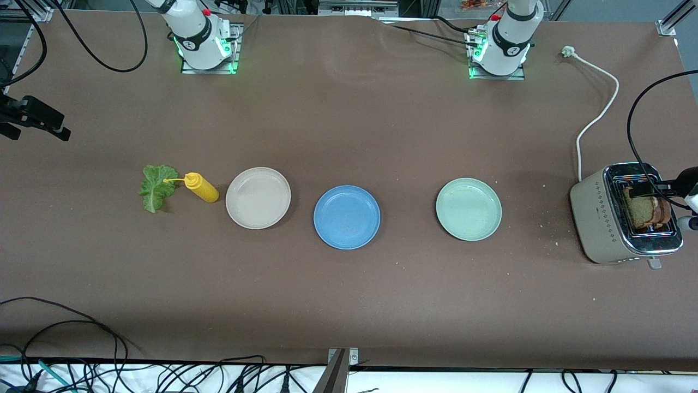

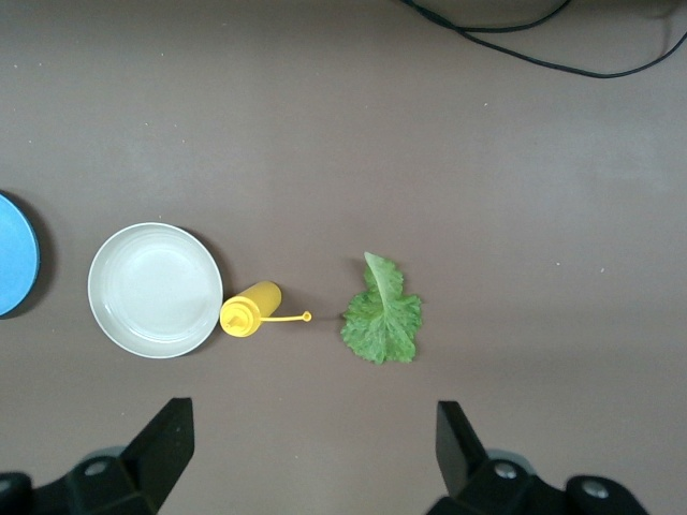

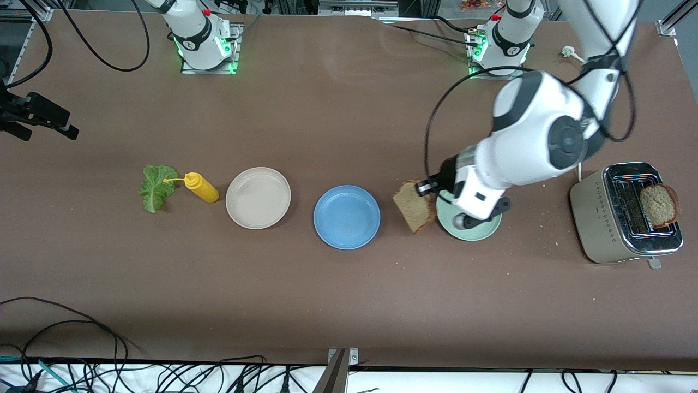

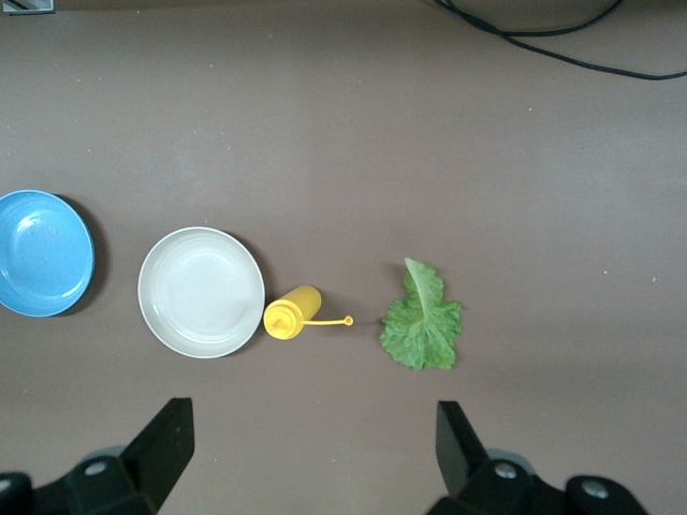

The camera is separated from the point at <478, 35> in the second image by 22.5 inches.
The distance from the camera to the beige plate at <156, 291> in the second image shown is 24.2 inches.
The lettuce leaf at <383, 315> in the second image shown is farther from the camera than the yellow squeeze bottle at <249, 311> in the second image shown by 5.0 inches.
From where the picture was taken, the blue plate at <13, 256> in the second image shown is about 23.9 inches away.
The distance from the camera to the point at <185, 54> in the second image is 23.0 inches.
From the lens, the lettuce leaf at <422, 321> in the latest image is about 23.2 inches away.
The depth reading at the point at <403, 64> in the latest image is 22.9 inches.
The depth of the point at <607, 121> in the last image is 22.1 inches.
